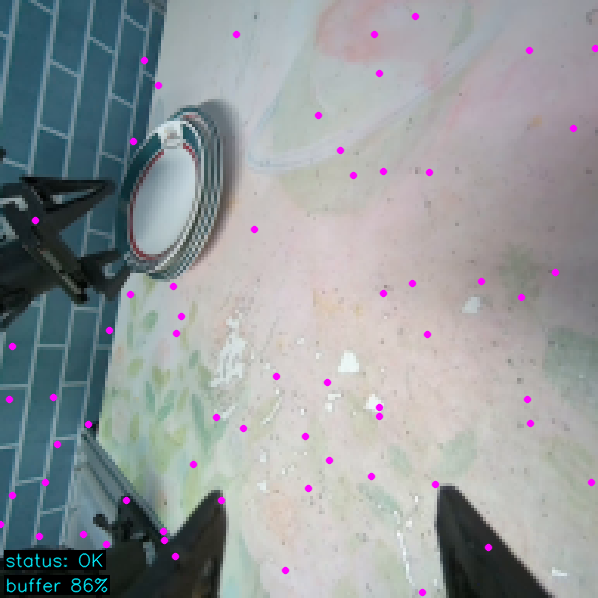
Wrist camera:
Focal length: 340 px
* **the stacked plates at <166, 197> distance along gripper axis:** 39 cm.
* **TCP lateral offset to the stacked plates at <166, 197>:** Left by 21 cm.
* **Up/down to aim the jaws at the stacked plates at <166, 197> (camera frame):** Up.
